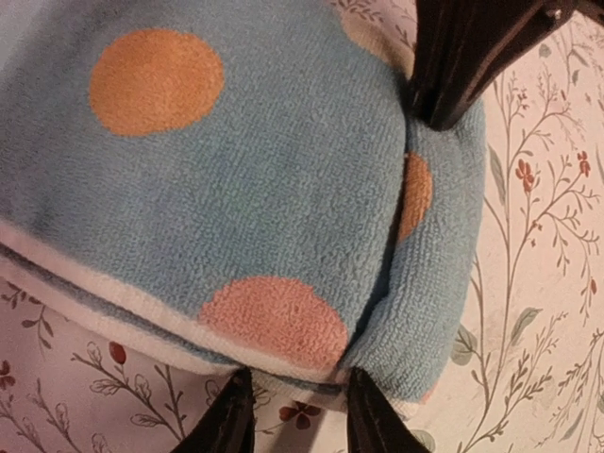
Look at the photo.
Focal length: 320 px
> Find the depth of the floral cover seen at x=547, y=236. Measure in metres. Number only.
0.13
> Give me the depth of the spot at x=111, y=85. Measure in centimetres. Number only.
8
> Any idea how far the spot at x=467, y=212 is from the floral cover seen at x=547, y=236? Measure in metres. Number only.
0.08
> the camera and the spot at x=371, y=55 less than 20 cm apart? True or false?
true
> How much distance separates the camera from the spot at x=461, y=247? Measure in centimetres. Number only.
10
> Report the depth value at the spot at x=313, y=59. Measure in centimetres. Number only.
10
